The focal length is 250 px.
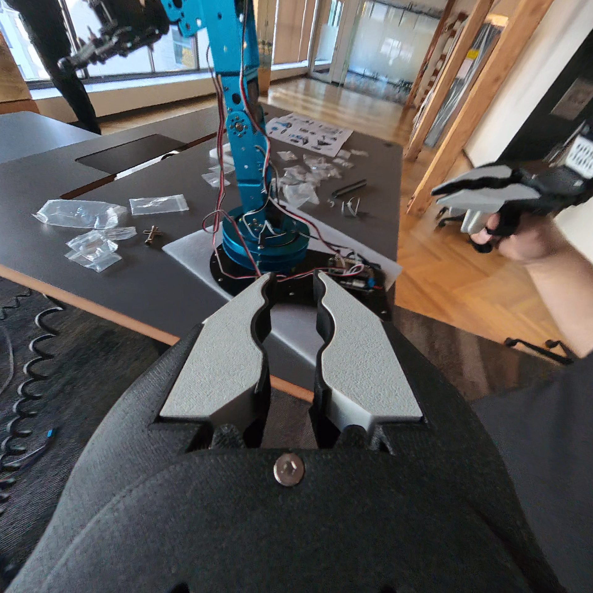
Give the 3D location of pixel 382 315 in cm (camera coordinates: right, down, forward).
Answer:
(12.7, 2.8, 36.9)

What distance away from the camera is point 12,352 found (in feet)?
3.938

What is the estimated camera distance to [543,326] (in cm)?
210.4

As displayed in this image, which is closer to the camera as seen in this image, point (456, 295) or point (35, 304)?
point (35, 304)

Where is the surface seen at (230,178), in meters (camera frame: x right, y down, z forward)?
(-0.156, -0.277, 0.585)

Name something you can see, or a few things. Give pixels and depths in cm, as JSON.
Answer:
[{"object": "black plate", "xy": [298, 293], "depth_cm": 36.5}, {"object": "blue robot arm kit", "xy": [247, 154], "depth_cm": 25.2}, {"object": "printed sheet", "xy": [308, 134], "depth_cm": 92.5}, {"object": "small circuit board", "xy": [356, 277], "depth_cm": 37.6}, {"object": "white foam sheet", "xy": [288, 334], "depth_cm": 32.2}, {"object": "metal cross key", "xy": [152, 232], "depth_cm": 39.8}]

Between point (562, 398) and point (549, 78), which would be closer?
point (562, 398)

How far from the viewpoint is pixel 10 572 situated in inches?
30.83

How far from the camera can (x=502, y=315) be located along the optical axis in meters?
2.093

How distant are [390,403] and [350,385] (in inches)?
0.45

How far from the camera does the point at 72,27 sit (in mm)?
2800

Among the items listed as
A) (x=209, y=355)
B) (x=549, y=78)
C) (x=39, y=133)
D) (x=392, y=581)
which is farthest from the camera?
(x=549, y=78)

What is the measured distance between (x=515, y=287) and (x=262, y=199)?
3048mm

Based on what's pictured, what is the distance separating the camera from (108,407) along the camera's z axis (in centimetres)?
112.7

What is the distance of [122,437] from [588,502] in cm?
29.3

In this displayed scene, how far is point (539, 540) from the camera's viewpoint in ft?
0.594

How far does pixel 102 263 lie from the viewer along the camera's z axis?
0.344m

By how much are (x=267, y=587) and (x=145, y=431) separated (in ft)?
0.136
